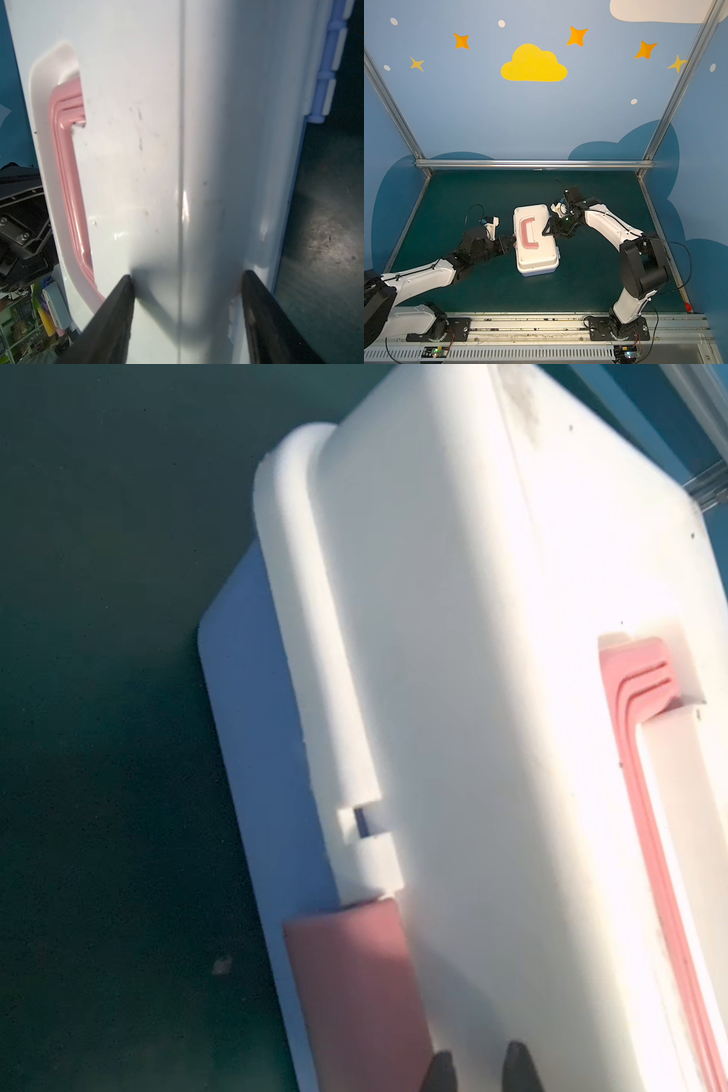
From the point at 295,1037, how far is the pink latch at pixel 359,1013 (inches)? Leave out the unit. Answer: 2.7
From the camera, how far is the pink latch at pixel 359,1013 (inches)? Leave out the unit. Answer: 4.0
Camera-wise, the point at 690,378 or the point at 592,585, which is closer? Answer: point at 592,585
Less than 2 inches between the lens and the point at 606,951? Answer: no
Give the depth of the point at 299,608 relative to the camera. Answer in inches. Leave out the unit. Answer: 4.5
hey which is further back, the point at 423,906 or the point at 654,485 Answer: point at 654,485
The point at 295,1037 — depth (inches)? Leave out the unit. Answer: 6.3
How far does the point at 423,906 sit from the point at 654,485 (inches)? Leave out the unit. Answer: 5.4
